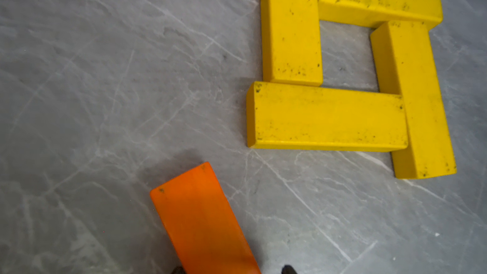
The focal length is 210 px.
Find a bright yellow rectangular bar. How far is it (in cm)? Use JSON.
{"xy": [299, 117], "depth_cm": 10.7}
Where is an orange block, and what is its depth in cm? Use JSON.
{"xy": [189, 199], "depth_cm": 9.3}
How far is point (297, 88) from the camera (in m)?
0.11
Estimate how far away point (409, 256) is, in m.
0.13
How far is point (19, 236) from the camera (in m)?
0.09
